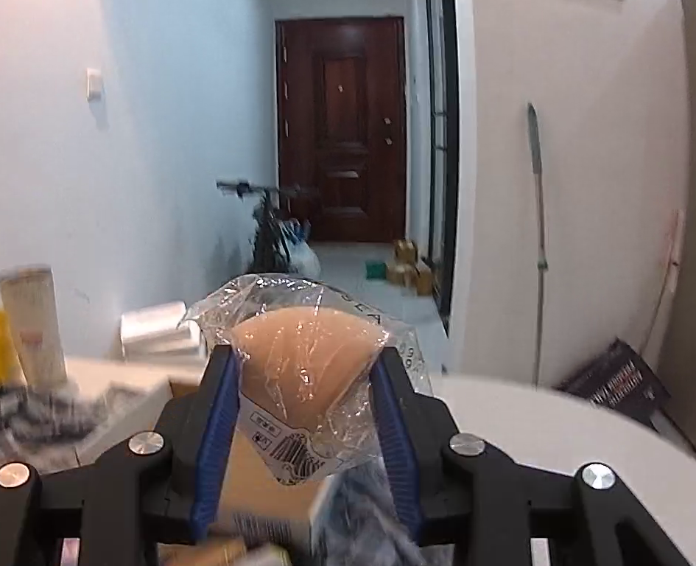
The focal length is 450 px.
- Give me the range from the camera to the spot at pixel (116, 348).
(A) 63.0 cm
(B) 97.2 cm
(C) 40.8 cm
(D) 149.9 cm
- D
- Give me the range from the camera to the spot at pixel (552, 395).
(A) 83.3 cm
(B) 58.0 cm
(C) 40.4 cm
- B
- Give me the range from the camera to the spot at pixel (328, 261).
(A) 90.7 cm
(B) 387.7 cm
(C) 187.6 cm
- B
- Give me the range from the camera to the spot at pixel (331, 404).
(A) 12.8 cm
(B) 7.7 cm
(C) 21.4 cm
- A
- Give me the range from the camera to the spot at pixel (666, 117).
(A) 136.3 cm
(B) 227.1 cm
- A
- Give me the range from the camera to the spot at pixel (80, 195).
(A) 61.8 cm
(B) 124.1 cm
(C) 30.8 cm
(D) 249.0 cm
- B
